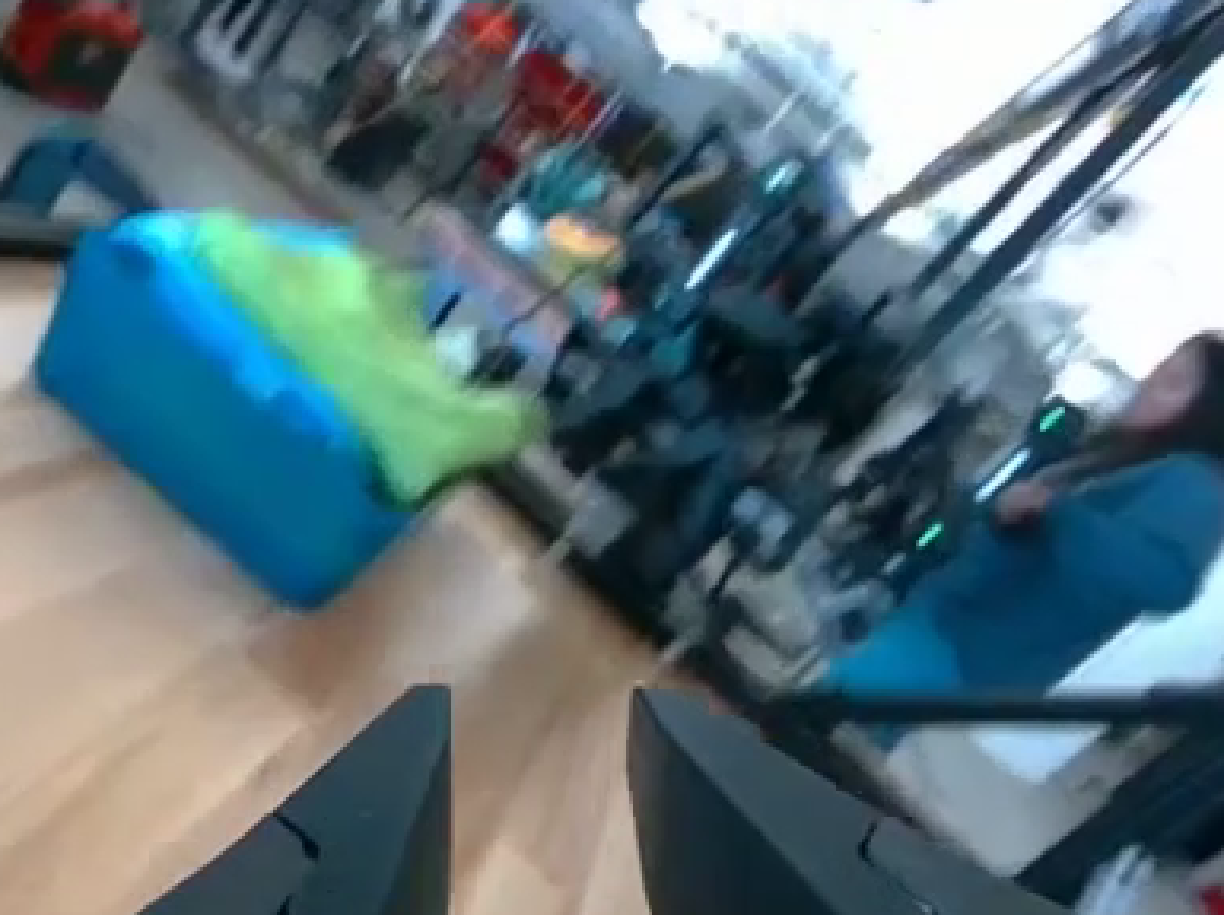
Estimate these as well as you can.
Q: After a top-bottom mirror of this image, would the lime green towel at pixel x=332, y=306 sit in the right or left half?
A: left
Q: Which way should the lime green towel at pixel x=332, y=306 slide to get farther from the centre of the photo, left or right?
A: left
